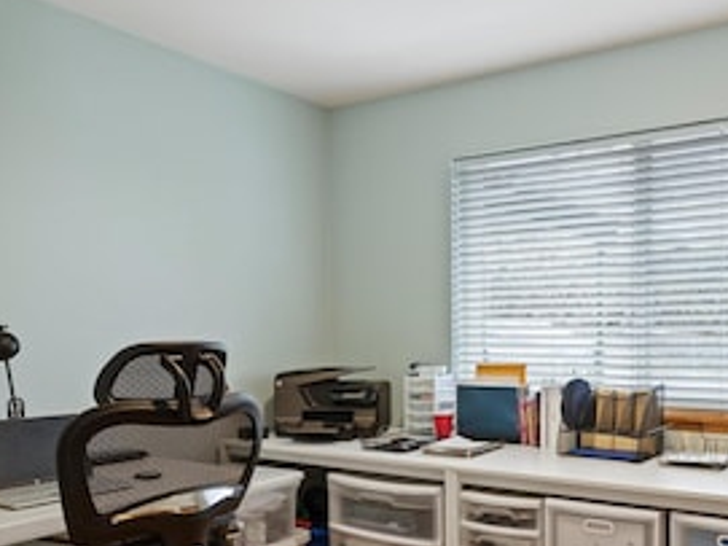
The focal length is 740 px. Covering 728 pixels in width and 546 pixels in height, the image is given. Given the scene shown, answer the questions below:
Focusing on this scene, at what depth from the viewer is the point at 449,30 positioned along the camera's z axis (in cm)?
305

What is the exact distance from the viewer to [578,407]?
276 cm

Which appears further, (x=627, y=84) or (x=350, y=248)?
(x=350, y=248)

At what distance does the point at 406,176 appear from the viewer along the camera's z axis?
3807 millimetres

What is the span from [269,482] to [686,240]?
6.18 feet

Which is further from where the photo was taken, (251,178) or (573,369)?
(251,178)

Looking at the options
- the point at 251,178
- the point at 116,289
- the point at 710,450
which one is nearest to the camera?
the point at 710,450

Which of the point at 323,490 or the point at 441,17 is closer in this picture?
the point at 441,17

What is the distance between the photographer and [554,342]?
3242 millimetres

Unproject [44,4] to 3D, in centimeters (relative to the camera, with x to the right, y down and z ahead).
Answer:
(-112, -96, 305)

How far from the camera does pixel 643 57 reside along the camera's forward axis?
2998 mm

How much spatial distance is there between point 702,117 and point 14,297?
2650mm

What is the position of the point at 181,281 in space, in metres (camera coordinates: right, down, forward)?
(-0.76, 0.05, 3.40)

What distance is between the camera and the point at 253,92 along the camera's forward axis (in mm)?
3788

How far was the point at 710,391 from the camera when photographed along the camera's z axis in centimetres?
274

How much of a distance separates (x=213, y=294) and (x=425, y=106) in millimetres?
1369

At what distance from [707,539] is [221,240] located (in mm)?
2444

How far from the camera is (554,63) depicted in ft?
10.8

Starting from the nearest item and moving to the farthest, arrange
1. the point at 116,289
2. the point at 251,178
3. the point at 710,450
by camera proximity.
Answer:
the point at 710,450
the point at 116,289
the point at 251,178

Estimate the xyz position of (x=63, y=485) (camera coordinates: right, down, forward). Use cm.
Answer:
(-61, 45, 164)

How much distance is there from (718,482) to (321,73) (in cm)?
252

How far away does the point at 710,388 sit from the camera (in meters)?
2.74

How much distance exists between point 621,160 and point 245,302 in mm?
1849
